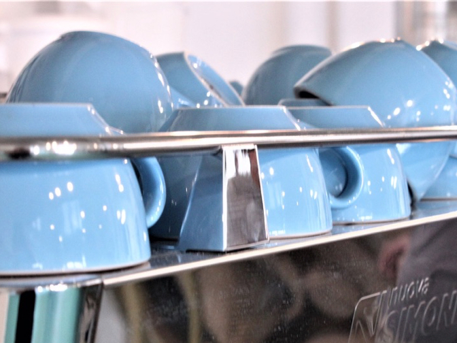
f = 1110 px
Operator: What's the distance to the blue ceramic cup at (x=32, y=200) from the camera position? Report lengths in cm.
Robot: 46.6 centimeters.
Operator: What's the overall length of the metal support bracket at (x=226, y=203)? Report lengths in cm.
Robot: 5.2 centimeters.
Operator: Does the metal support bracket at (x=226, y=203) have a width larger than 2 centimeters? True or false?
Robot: True.
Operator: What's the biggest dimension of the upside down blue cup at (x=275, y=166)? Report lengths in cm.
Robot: 10.3 centimeters.
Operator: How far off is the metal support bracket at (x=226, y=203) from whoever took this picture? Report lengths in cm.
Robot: 52.2 centimeters.
